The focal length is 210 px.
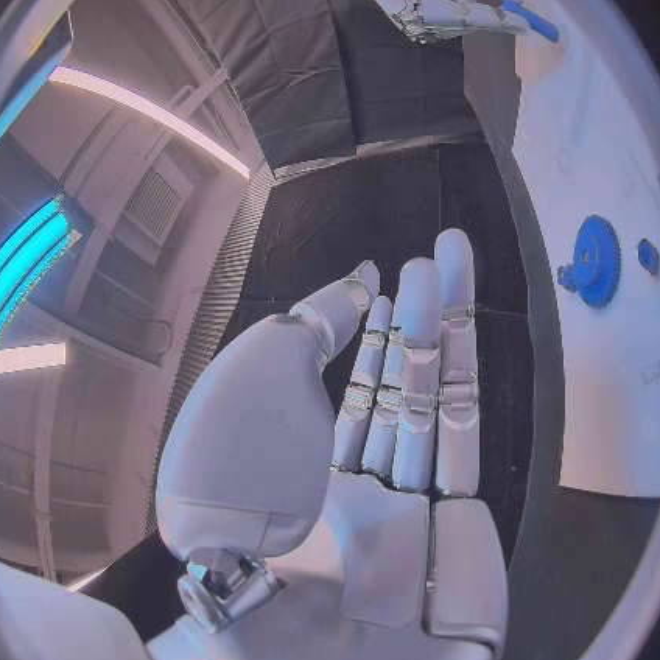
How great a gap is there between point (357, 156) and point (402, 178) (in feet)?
1.160

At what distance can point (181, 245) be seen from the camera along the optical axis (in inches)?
60.54

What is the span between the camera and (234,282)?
1.193m

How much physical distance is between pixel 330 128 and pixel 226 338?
1.122 m

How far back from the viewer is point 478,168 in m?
0.801

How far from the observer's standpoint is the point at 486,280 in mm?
662

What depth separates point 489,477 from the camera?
1.593 ft

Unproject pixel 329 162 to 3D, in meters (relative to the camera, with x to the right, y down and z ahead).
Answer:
(0.004, -0.862, 1.215)

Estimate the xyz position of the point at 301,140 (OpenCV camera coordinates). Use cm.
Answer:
(-16.3, -93.2, 111.1)

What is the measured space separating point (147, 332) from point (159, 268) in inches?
18.01

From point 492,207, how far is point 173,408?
1.940 meters

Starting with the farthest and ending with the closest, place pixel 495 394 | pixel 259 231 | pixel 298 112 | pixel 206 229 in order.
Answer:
pixel 206 229
pixel 259 231
pixel 298 112
pixel 495 394

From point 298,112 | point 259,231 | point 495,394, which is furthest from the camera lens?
point 259,231

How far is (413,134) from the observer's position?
1.003 metres

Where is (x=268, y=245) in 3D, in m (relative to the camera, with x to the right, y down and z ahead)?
(-0.351, -0.399, 1.164)

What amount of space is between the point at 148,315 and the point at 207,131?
1.707 metres

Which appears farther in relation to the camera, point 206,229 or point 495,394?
point 206,229

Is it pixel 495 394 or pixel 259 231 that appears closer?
pixel 495 394

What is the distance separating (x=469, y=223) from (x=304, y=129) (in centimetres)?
98.0

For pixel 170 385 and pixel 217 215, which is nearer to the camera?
pixel 170 385

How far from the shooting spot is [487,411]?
0.553 metres

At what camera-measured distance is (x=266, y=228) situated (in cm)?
122.9

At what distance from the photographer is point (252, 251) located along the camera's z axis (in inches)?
47.66
